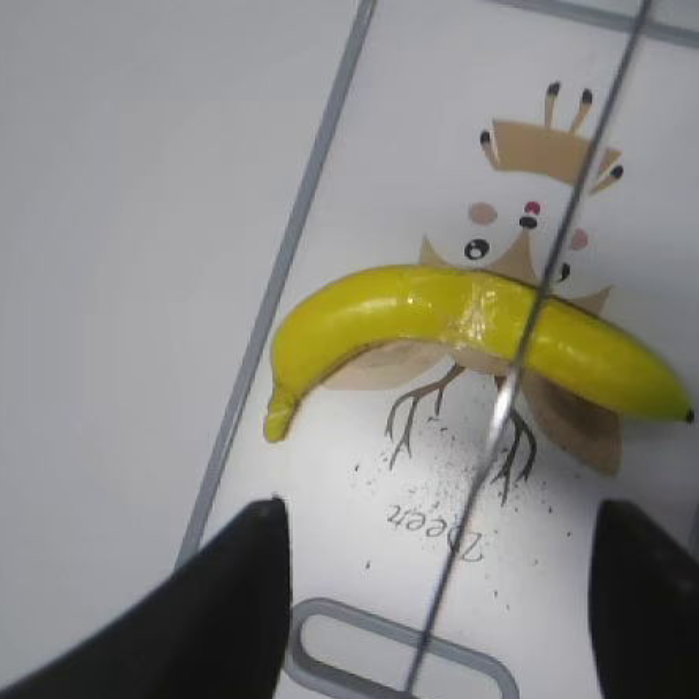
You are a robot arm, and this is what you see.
The blade at (595, 156) remains still. In the picture, must the banana at (465, 310) travel down or up to get to it? up
If the blade at (595, 156) were picked up and set down at the banana at (465, 310), which way would it have moved across the image: left or right? left
